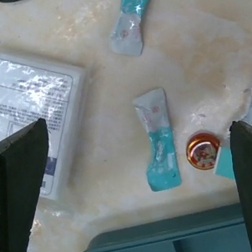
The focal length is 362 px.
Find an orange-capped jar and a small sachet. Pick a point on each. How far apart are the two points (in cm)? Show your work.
Orange-capped jar: pixel (203, 151), depth: about 25.5 cm
Small sachet: pixel (158, 135), depth: about 25.7 cm
Difference in the image plane: about 3.3 cm
Depth difference = 25.7 - 25.5 = 0.2 cm
Distance = sqrt(difference in the image plane^2 + depth difference^2) = sqrt(3.3^2 + 0.2^2) = 3.3 cm
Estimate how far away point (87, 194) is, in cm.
27.7
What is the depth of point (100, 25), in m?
0.252
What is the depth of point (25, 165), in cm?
11.9
